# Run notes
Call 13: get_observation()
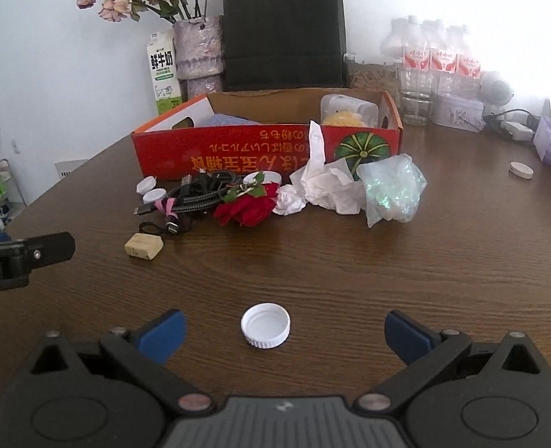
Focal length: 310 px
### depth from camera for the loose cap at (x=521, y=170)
It's about 13.4 in away.

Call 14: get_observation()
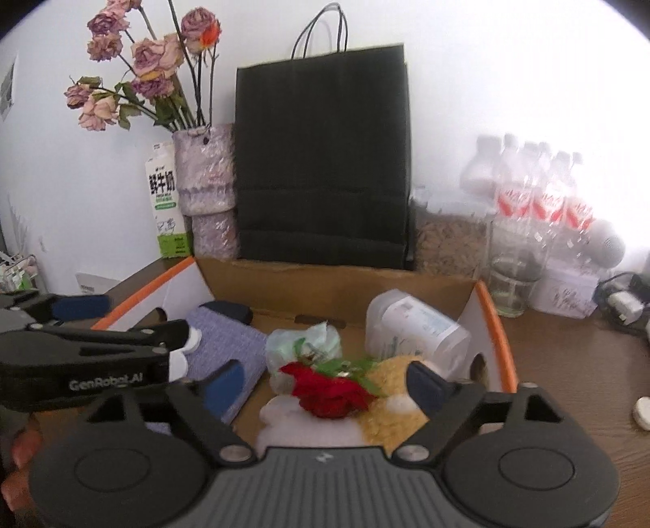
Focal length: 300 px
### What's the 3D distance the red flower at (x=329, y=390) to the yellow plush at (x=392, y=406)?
It's about 1.5 in.

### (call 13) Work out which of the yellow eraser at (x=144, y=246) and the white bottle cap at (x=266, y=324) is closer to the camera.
The nearer one is the white bottle cap.

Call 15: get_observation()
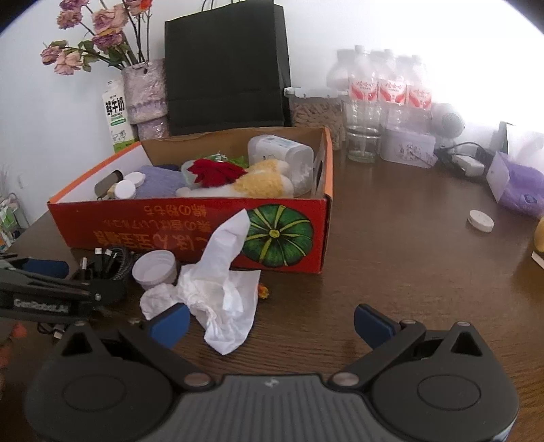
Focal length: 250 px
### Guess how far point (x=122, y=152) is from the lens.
It's roughly 13.8 in from the lens.

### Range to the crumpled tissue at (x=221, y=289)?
It's about 6.6 in away.

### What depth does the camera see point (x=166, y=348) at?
That's 2.7 in.

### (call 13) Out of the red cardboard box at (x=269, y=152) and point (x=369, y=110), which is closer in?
The red cardboard box at (x=269, y=152) is in front.

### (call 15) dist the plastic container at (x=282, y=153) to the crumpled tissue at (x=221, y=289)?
7.1 in

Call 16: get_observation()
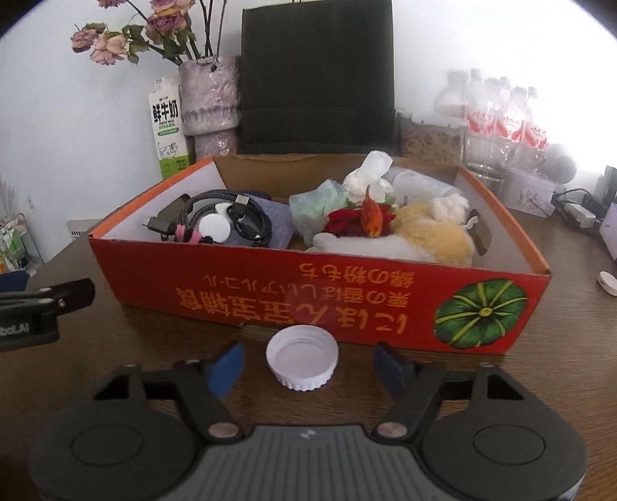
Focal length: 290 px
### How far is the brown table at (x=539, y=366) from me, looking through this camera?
About 6.0 in.

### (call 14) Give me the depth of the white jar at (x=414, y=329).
I'd say 8.7 in.

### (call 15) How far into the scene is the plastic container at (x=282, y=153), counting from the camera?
It's roughly 10.9 in from the lens.

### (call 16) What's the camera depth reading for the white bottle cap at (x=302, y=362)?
That's 6.3 in.

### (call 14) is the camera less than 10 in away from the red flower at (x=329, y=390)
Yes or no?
Yes.

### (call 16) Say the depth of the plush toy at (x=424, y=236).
Approximately 7.1 in.

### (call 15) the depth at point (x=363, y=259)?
8.6 in or so.

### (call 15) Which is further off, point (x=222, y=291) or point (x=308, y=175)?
Farther: point (x=308, y=175)

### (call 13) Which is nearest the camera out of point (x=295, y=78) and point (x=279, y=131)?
Point (x=279, y=131) sits closer.

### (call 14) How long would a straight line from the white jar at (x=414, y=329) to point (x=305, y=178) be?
Approximately 10.7 in.

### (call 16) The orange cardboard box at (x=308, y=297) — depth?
The camera is 6.4 in from the orange cardboard box at (x=308, y=297).

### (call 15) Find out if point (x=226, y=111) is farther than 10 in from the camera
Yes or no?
Yes.

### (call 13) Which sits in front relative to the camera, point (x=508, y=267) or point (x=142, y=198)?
Point (x=508, y=267) is closer to the camera.

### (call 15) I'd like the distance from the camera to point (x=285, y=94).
Around 16.2 in.

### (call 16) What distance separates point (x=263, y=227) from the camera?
The camera is 10.5 in from point (x=263, y=227).

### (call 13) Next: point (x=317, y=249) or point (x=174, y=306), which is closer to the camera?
Point (x=174, y=306) is closer.

